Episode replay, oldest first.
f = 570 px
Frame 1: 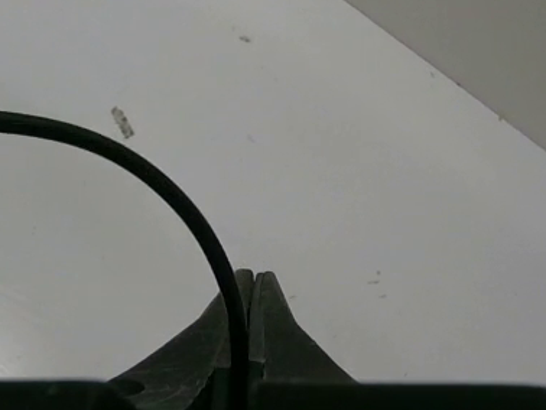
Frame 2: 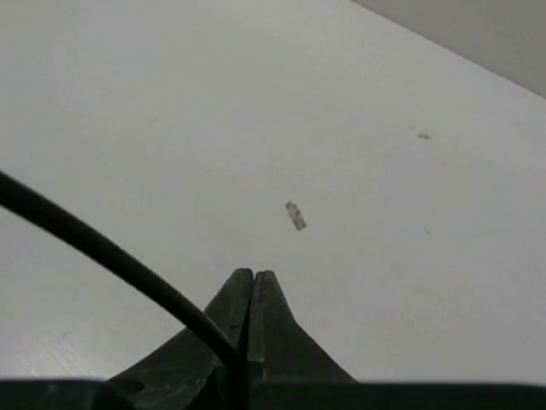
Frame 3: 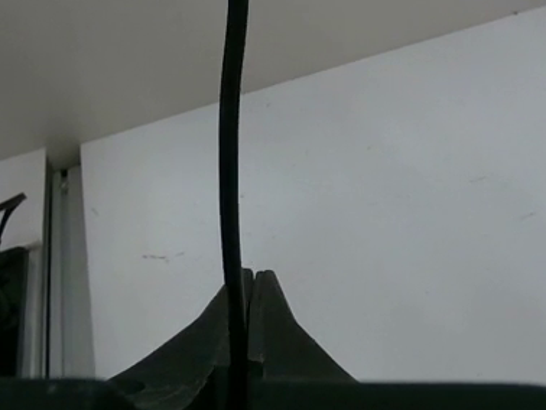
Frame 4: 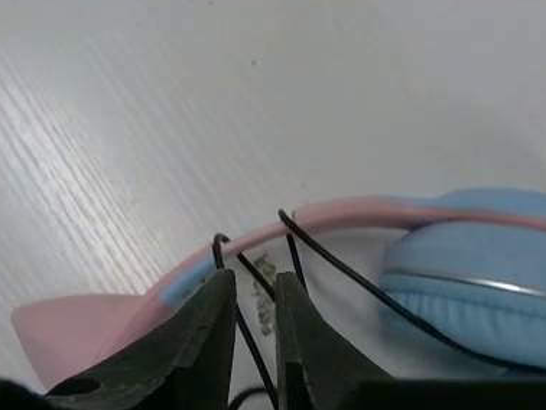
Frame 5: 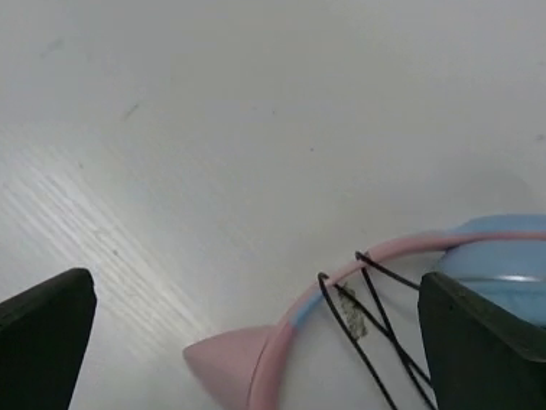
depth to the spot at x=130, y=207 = 321 mm
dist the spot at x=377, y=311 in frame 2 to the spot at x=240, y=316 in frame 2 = 346 mm
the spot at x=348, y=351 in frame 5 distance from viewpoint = 310 mm
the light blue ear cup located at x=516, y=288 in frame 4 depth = 164 mm
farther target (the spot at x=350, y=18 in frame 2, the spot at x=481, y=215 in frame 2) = The spot at x=350, y=18 in frame 2
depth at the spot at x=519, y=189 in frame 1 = 627 mm
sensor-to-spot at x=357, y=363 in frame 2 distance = 410 mm
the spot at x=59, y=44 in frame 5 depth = 344 mm
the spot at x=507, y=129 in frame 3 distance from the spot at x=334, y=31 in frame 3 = 266 mm
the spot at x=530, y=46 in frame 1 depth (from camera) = 590 mm
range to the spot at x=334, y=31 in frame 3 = 735 mm
